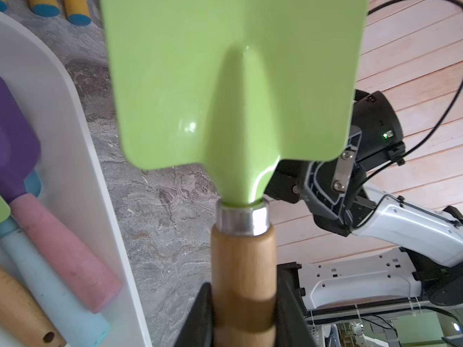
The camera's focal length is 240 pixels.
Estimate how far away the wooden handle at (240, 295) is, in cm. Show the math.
Physical size ~ 1.9 cm
Edge pixels: (212, 295), (275, 295)
Apparent size = 275 - 212 = 63 px
Distance from the camera = focal length * physical size / apparent size = 240 * 1.9 / 63 = 7.2 cm
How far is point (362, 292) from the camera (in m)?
0.415
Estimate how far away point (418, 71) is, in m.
0.650
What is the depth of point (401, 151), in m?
0.239
